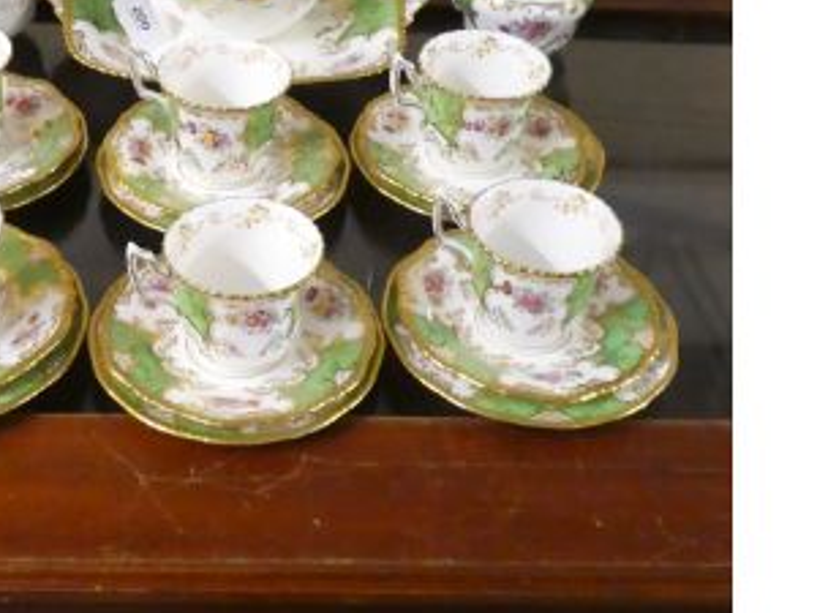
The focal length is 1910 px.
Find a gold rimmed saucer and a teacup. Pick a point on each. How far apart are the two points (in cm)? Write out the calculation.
Gold rimmed saucer: pixel (431, 175), depth ≈ 105.9 cm
Teacup: pixel (232, 279), depth ≈ 96.9 cm
Difference in the image plane ≈ 12.3 cm
Depth difference = 105.9 - 96.9 = 9.0 cm
Distance = √(difference in the image plane² + depth difference²) = √(12.3² + 9.0²) = 15.2 cm
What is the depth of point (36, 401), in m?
0.946
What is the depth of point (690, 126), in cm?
114.4
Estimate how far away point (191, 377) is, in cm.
94.0
